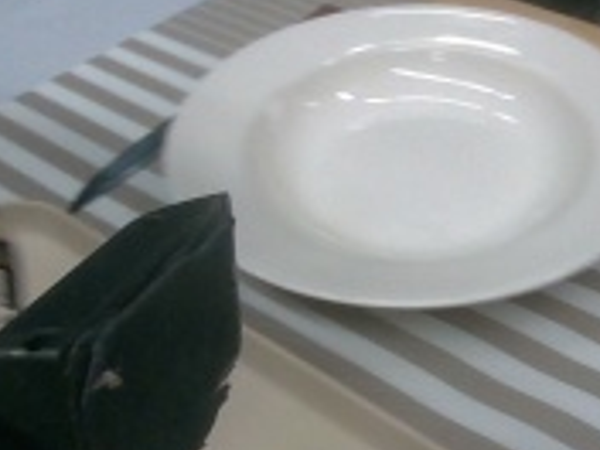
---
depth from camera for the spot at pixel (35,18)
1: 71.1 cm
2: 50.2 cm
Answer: 2: 50.2 cm
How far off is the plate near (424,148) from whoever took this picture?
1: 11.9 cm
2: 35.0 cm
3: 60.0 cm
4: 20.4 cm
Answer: 2: 35.0 cm
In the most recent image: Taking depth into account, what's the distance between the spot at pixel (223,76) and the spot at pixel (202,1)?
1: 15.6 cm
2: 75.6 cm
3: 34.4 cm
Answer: 1: 15.6 cm
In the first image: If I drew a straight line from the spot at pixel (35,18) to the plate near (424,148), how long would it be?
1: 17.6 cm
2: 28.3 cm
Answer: 2: 28.3 cm
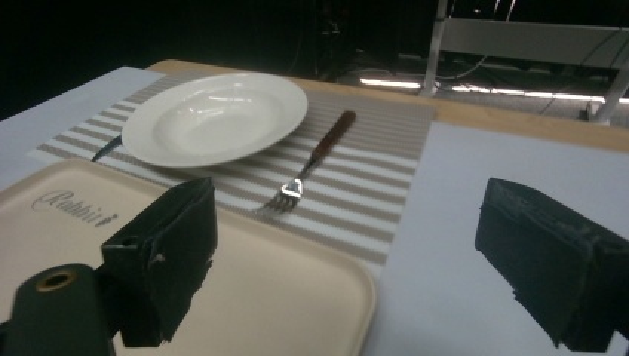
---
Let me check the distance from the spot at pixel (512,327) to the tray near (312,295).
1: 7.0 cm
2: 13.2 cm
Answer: 2: 13.2 cm
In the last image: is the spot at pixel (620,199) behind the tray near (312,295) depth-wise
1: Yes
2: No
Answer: 1: Yes
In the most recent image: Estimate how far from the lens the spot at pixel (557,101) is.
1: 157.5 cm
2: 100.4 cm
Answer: 1: 157.5 cm
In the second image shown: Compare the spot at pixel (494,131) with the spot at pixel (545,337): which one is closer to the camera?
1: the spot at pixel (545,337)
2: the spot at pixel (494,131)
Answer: 1: the spot at pixel (545,337)
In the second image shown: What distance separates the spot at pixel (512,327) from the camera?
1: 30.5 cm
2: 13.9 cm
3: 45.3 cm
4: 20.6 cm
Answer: 4: 20.6 cm
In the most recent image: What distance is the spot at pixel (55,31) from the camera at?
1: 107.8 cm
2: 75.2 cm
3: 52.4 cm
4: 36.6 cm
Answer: 2: 75.2 cm
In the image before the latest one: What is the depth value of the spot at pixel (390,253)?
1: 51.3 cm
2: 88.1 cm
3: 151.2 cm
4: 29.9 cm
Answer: 4: 29.9 cm
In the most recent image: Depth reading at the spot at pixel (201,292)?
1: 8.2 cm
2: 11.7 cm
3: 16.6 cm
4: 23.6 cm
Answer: 4: 23.6 cm
